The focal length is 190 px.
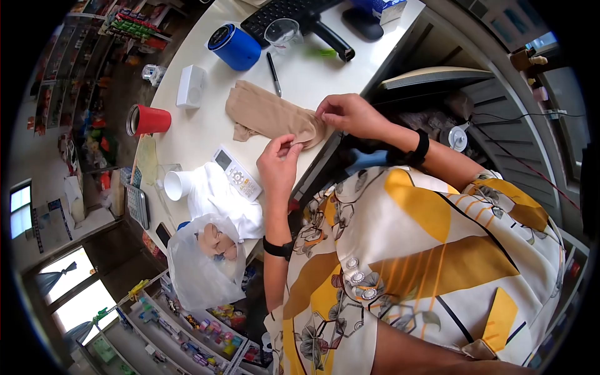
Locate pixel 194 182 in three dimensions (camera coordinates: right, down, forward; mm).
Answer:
(-282, -28, 453)

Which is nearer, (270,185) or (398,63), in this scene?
(270,185)

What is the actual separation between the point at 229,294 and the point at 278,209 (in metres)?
0.32

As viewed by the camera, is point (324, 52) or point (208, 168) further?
point (208, 168)

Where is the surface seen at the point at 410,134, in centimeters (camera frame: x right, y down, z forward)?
(18.4, -9.9, 28.1)

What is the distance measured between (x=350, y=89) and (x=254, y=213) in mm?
350

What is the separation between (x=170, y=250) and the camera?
36.1 cm

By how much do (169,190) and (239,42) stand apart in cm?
39.9

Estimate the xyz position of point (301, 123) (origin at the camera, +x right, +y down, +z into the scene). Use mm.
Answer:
(-2, -141, 374)

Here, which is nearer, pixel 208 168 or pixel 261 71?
pixel 261 71

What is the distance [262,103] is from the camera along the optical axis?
0.39 meters

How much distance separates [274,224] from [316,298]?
0.17 meters

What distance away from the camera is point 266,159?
0.34 metres

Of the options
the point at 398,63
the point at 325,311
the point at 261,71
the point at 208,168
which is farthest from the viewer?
the point at 398,63

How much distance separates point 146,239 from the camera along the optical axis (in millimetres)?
1730

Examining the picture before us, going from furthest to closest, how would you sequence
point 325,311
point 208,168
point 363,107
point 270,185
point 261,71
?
1. point 208,168
2. point 261,71
3. point 270,185
4. point 363,107
5. point 325,311

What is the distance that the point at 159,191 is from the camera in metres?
0.54

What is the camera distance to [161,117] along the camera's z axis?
0.43m

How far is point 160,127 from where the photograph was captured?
1.468 ft

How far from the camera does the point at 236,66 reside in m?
0.37

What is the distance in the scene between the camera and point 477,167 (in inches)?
9.14

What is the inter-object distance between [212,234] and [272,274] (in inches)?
7.91

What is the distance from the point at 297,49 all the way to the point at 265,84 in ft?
0.38
